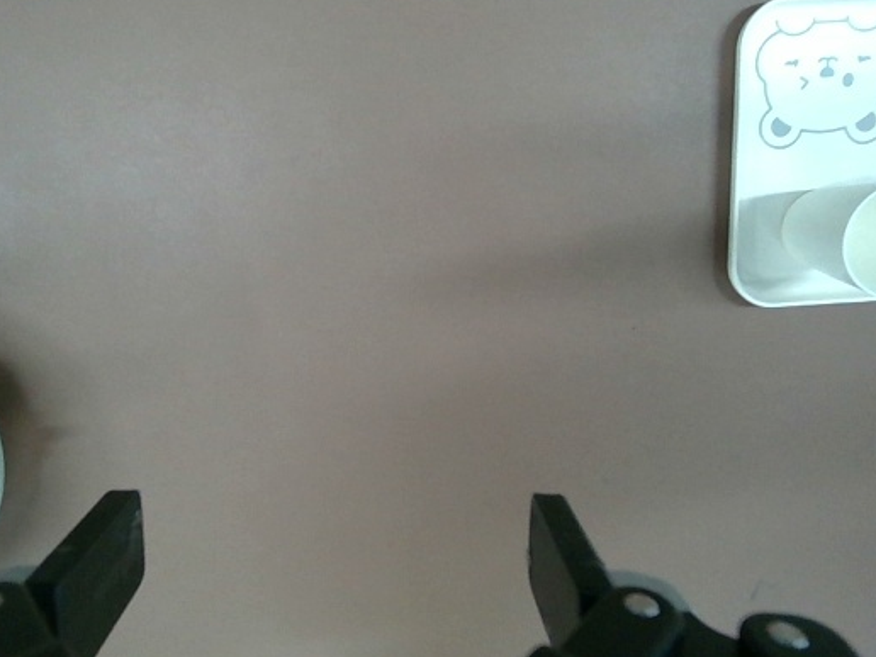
To face the cup head-on, the hand should translate 0.317 meters right and 0.071 meters up.
Along the tool axis, the cup sits beyond the tool tip by 0.264 meters.
